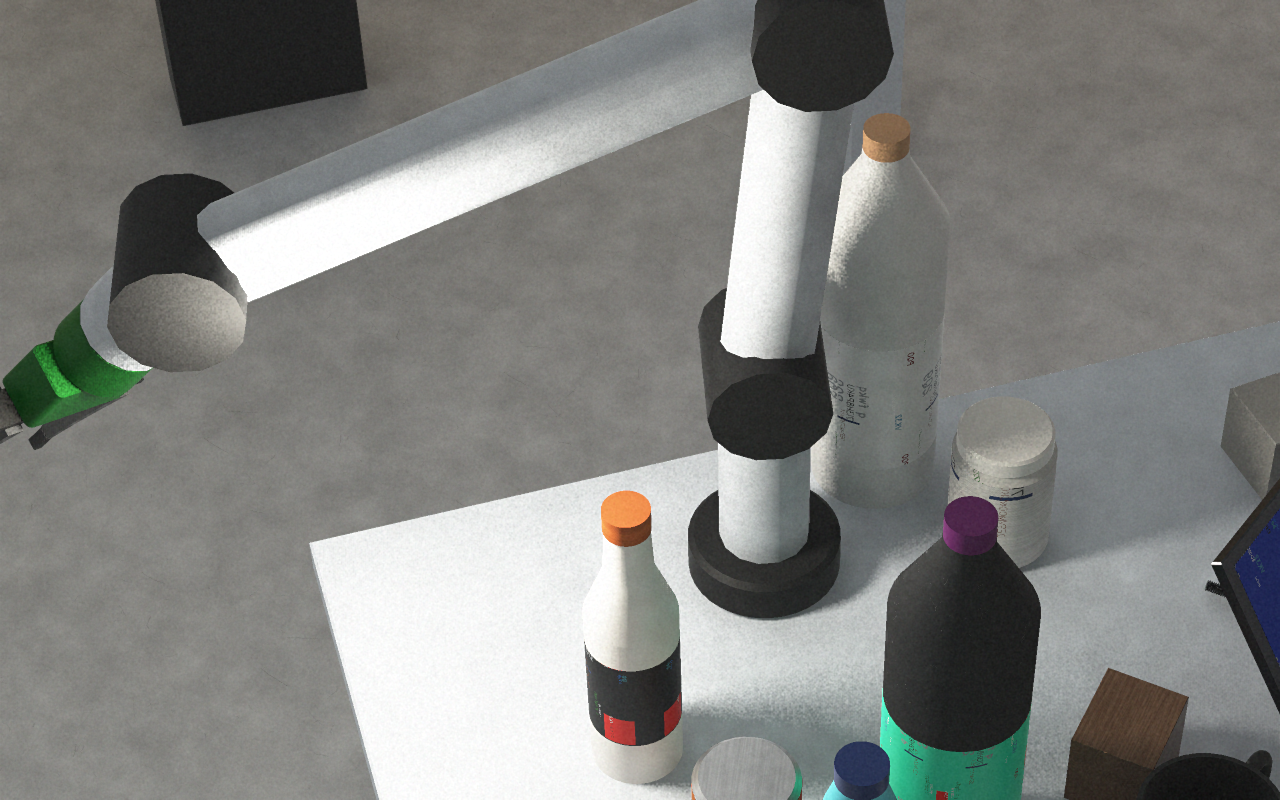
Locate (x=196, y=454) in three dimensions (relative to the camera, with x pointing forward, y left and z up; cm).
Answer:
(322.1, 50.1, -6.2)

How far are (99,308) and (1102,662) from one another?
70.2cm

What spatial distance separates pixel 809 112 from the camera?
164.4cm

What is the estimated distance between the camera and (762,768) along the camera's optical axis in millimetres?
1695

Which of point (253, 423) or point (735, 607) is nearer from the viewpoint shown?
point (735, 607)

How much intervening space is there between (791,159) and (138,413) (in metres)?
1.740

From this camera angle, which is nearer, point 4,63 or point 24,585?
point 24,585

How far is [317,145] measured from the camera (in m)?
3.593

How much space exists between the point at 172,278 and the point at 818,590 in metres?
0.536

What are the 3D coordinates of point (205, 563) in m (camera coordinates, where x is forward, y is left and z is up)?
(3.106, 0.474, -0.178)

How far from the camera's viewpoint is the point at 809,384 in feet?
5.856

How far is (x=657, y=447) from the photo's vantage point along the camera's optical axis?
3.208 meters

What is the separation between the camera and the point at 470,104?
163.2 cm

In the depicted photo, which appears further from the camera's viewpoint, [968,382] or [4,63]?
[4,63]

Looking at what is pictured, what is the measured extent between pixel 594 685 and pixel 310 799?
1.154m

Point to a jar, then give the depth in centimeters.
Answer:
(1008, 470), 188.4 centimeters

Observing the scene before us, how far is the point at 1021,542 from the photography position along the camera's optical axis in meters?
1.934

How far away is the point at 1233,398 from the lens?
1992mm
